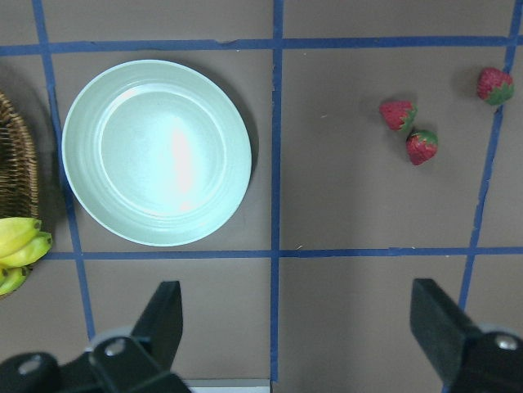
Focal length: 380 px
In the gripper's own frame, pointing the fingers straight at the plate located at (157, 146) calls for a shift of 13.7 cm left and 3.7 cm up.
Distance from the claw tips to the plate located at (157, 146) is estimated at 30.0 cm.
